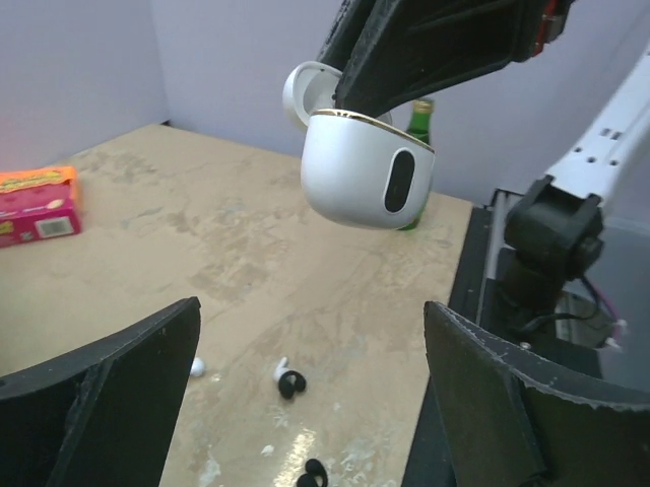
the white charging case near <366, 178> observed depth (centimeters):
11.3
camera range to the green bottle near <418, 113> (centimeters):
51.3
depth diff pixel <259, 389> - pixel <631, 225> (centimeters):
-26.9
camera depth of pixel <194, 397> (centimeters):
35.5
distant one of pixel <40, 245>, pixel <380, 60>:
pixel <40, 245>
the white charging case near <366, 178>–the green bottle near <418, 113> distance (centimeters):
44.1
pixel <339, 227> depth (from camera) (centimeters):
59.1
